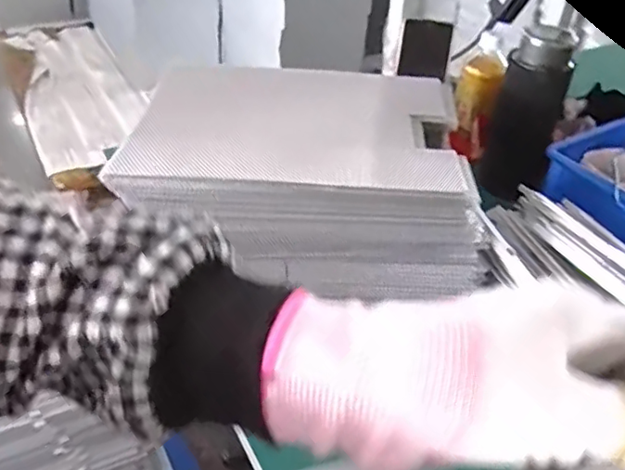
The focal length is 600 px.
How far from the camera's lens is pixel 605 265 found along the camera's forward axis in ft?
1.93

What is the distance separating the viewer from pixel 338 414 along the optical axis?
19.2 cm

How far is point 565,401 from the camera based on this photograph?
0.19 m

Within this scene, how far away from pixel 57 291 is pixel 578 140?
759mm

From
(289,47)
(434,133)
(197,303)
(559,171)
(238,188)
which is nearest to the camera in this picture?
(197,303)

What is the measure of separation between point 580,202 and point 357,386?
2.106 feet

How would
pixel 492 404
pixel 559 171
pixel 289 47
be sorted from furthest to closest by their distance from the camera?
pixel 289 47
pixel 559 171
pixel 492 404

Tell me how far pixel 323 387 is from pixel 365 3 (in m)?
1.81

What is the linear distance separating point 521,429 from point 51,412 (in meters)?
0.54

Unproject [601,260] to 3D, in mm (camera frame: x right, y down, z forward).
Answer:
(284, 25, 591)

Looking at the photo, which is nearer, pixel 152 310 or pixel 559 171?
pixel 152 310

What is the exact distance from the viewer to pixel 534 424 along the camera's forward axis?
188 millimetres

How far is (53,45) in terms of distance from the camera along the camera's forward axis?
2.58 meters

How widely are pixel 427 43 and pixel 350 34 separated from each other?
3.730 ft

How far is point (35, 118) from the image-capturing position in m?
2.04

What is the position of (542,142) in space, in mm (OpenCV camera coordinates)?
(297, -119, 775)

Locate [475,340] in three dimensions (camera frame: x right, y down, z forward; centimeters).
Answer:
(5.2, 3.3, 19.1)

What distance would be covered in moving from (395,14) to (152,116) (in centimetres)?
38.9

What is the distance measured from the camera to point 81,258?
20.8 centimetres

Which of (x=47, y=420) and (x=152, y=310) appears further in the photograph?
(x=47, y=420)

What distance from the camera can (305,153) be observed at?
2.478 feet

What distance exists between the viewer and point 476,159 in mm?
870

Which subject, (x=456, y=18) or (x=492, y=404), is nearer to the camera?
(x=492, y=404)
